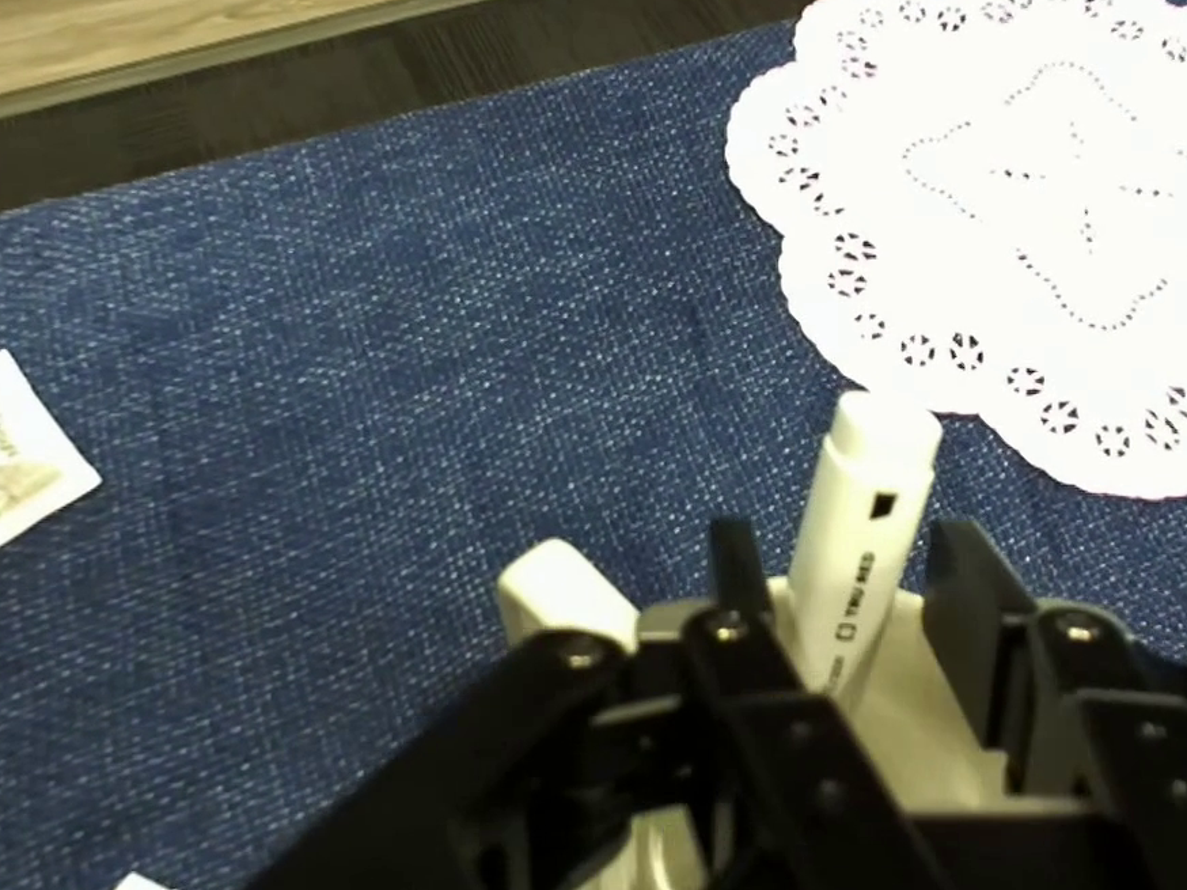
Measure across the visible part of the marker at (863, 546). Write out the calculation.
Real span: about 1.8 cm
Edges: (798, 529), (906, 558)
Span in the image = sqrt((906 - 798)^2 + (558 - 529)^2) = 112 px
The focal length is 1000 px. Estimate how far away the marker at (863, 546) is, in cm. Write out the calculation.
Distance = focal length * real span / span in the image = 1000 * 1.8 / 112 = 16.1 cm
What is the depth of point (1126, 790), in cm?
8.9
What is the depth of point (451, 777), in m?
0.10
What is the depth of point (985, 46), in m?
0.41
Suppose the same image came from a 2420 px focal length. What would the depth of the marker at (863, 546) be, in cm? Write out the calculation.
Distance = focal length * real span / span in the image = 2420 * 1.8 / 112 = 38.9 cm
